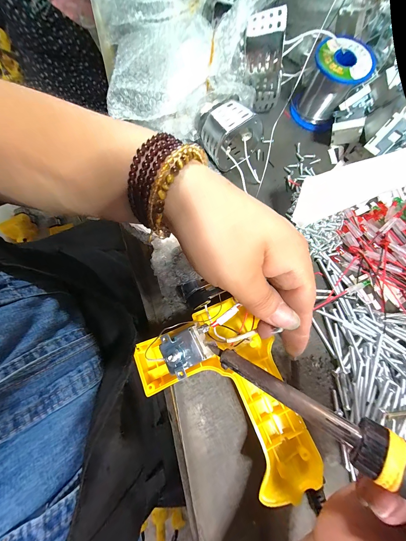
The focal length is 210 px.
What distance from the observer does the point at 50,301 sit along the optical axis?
16.3cm

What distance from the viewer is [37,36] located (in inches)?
22.66

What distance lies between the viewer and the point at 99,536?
11.9cm

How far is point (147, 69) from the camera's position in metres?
0.22

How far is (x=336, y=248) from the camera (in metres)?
0.24

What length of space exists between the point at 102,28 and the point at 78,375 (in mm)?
517

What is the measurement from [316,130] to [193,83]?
180mm

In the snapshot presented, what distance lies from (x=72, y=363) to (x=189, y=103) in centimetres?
25.8

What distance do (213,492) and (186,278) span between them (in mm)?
183

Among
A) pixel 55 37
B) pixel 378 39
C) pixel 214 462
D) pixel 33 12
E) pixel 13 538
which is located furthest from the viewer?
pixel 55 37

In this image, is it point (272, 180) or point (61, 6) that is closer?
point (272, 180)

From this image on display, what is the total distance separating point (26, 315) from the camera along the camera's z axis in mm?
142

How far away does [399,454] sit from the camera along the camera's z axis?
0.323 feet

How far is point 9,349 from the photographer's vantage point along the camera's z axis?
12.7cm

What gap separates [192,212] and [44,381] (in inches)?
5.41

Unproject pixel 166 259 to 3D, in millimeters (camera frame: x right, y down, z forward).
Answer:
(-32, -10, 183)

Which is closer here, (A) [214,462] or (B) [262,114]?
(A) [214,462]

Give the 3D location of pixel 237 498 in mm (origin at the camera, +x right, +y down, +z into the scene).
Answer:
(29, 195, 181)

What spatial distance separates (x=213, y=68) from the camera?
0.21 meters

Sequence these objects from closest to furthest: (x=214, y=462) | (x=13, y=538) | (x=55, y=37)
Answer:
(x=13, y=538)
(x=214, y=462)
(x=55, y=37)

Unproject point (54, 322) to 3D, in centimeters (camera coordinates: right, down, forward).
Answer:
(-11.0, 3.9, 15.5)

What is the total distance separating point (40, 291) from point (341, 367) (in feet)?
0.87
